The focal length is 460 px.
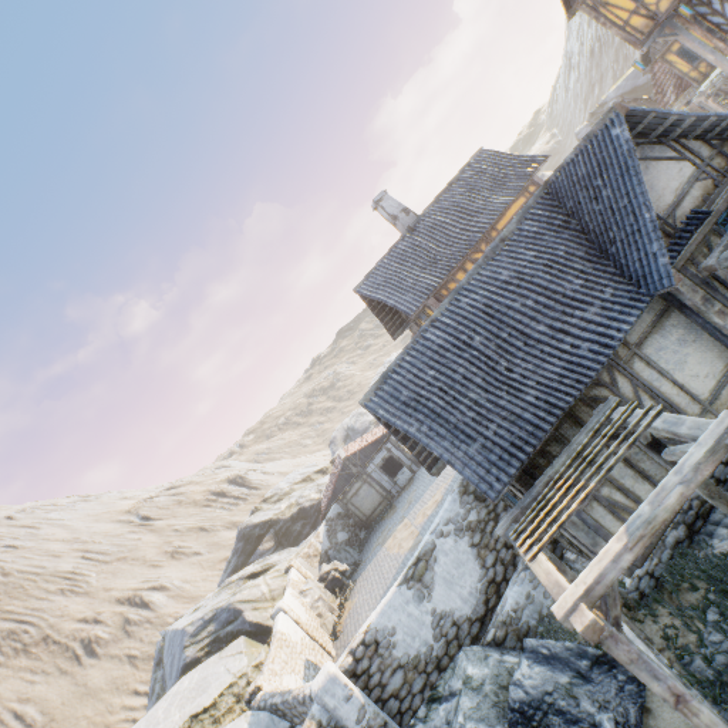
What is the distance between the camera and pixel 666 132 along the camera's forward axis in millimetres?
10175

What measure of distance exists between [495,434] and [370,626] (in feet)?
17.8

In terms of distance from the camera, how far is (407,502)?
28.8m

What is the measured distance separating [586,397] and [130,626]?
56192 millimetres

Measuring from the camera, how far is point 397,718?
10282 millimetres

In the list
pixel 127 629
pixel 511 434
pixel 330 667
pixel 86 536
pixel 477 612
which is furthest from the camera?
pixel 86 536

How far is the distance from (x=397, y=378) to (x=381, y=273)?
11.7 meters

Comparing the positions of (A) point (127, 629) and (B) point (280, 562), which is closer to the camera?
(B) point (280, 562)

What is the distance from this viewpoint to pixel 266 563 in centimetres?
2999

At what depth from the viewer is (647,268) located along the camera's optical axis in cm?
939

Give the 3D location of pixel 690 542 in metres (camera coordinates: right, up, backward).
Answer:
(6.15, -3.35, -9.19)

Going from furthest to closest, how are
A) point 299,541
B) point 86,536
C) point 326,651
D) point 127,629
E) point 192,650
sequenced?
1. point 86,536
2. point 127,629
3. point 299,541
4. point 192,650
5. point 326,651

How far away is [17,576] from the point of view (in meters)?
60.1

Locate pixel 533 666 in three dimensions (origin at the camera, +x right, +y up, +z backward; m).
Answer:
(2.98, -5.33, -8.52)

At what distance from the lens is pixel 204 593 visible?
2016 inches

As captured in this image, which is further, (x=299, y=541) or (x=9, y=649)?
(x=9, y=649)

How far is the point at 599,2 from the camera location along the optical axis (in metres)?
17.3

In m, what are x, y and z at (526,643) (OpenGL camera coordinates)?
(2.97, -5.14, -8.86)

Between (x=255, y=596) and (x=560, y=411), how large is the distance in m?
22.6

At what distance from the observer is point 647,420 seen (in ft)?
23.3

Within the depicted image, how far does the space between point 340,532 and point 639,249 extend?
25766mm

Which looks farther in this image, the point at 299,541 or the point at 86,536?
the point at 86,536

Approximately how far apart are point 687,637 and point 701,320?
591 centimetres
